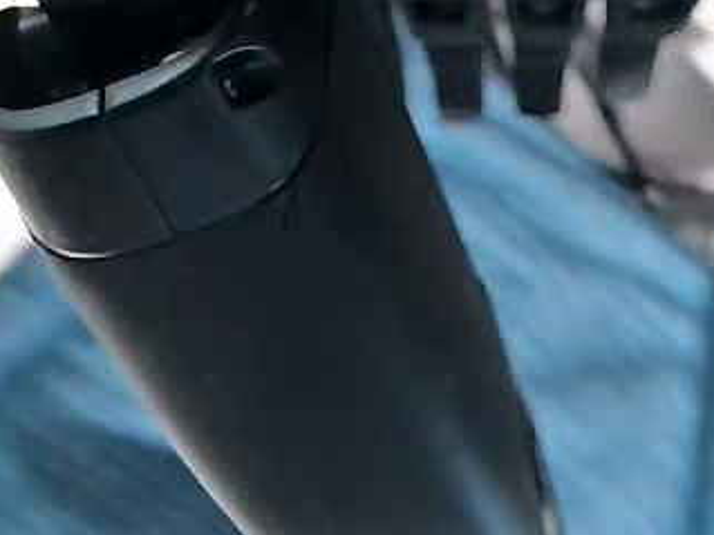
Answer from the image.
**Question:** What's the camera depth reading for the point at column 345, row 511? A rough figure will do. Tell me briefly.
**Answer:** Approximately 8 cm.

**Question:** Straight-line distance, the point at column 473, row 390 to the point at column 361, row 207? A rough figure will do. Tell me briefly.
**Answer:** Straight line: 3 cm.

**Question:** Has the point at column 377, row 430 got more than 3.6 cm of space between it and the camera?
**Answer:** Yes

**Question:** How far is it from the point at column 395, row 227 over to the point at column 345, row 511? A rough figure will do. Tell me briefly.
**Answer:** 4 cm or so.

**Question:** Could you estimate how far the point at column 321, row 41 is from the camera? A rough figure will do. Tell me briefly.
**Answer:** Approximately 6 cm.

